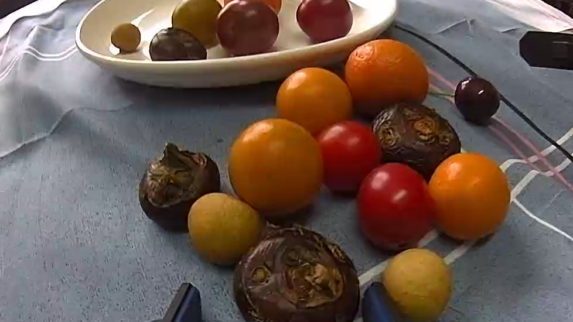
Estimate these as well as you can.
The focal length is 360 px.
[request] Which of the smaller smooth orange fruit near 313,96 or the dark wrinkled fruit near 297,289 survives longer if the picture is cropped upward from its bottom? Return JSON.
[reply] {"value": "the smaller smooth orange fruit"}
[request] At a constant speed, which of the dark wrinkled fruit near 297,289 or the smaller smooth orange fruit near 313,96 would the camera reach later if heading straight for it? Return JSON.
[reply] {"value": "the smaller smooth orange fruit"}
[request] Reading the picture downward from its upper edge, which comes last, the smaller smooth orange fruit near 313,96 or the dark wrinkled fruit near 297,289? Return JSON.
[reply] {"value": "the dark wrinkled fruit"}
